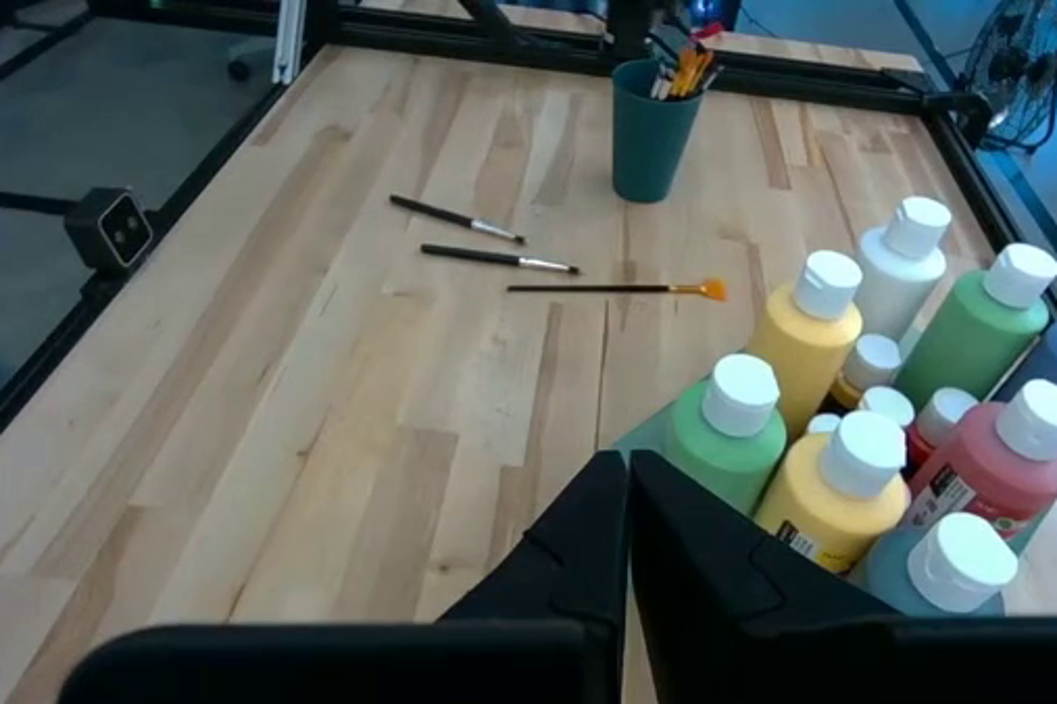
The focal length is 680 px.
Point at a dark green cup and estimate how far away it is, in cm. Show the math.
Pixel: (651, 123)
Opposite edges: (613, 131), (691, 131)
Apparent span = 691 − 613 = 78 px
True span ≈ 6.6 cm
Depth = focal length × true span ÷ apparent span = 680 × 6.6 ÷ 78 = 57.5 cm
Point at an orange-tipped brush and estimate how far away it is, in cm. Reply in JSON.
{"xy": [711, 288], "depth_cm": 55.8}
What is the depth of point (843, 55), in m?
0.881
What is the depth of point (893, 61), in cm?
88.6
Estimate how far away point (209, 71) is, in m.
2.415
